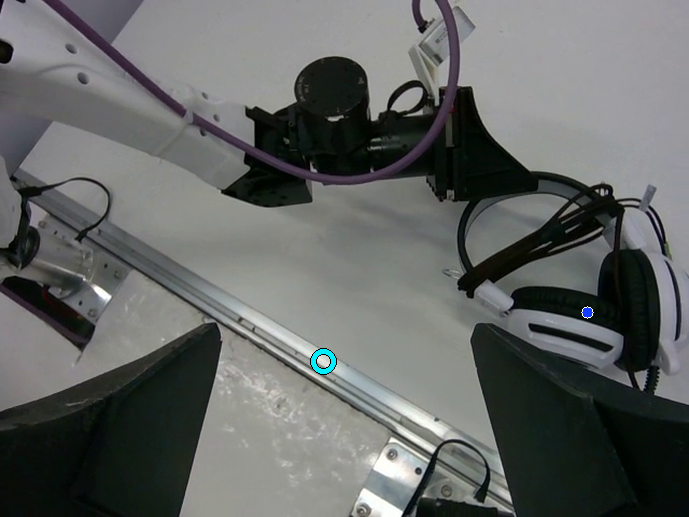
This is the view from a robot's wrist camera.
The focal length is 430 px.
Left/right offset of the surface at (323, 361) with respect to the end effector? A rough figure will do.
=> Left: 3 cm
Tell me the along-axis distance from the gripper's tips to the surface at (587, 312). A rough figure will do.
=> 11 cm
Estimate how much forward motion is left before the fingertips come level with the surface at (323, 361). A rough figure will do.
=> 15 cm
